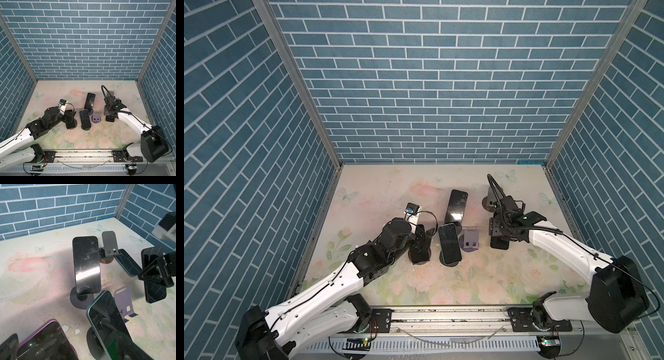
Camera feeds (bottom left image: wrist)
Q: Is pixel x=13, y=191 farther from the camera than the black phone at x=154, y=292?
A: yes
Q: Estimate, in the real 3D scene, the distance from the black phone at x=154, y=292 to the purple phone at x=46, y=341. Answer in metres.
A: 0.305 m
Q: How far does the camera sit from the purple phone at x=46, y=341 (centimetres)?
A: Roughly 13.3 cm from the viewpoint.
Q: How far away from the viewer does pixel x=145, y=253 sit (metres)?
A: Roughly 0.307 m.
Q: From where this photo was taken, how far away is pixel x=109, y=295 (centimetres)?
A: Close to 21.2 cm.
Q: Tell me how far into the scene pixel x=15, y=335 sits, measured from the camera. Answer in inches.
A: Somewhere near 2.9 in.
